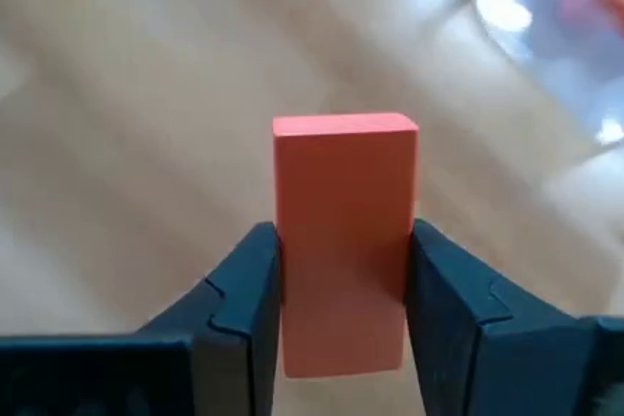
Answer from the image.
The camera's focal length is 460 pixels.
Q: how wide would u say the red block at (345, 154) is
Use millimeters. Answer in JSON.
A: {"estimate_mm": 26}
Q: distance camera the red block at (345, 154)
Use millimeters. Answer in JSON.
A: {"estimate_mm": 89}
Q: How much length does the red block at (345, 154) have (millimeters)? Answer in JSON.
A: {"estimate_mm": 58}
